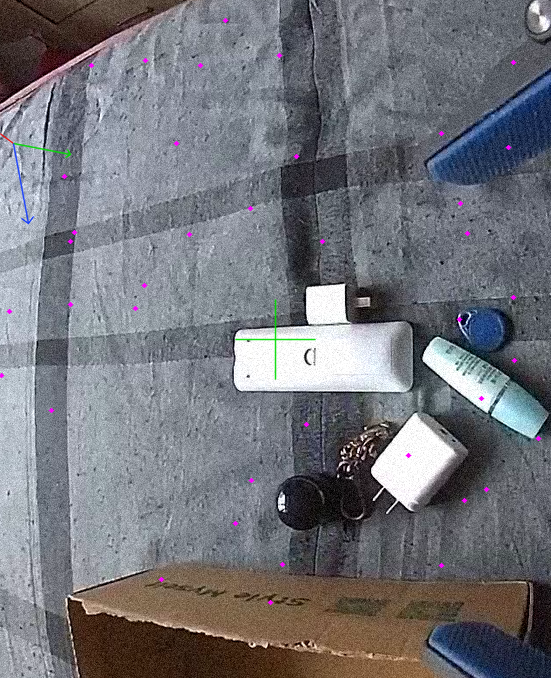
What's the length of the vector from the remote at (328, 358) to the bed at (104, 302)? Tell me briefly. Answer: It comes to 0.244m.
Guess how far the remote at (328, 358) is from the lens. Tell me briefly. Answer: The depth is 0.364m.
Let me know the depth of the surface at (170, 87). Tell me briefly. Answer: Roughly 0.482m from the viewpoint.
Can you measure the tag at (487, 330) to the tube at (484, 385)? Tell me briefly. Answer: Looks like 0.039m.
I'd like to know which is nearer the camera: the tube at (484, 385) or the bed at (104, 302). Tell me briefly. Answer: The tube, by the look of it.
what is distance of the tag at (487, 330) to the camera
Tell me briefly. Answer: Around 0.323m.
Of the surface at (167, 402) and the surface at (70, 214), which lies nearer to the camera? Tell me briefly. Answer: The surface at (167, 402).
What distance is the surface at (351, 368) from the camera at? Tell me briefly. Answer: Looks like 0.355m.
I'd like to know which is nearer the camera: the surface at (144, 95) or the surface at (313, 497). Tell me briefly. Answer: The nearer one is the surface at (313, 497).
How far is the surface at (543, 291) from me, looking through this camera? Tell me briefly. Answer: Around 0.308m.
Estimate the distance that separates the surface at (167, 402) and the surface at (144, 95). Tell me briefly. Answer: About 0.313m.
